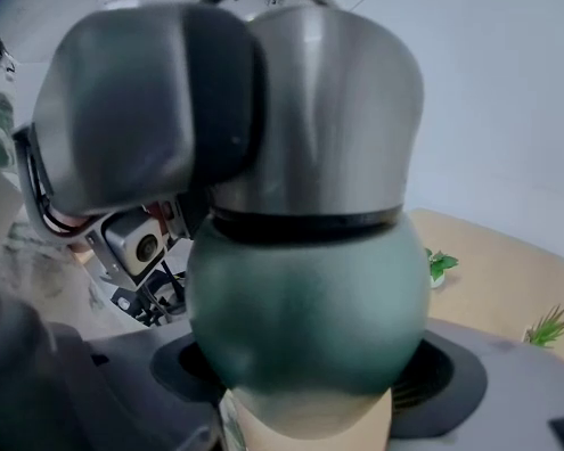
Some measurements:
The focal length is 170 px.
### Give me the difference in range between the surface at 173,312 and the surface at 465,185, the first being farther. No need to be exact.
Depth difference is 1.00 m.

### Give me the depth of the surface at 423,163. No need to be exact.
It's roughly 0.72 m from the lens.

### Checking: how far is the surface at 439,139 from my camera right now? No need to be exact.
I'd estimate 0.59 m.

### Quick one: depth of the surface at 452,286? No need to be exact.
Estimated at 0.30 m.

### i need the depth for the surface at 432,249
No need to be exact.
Depth: 0.45 m.

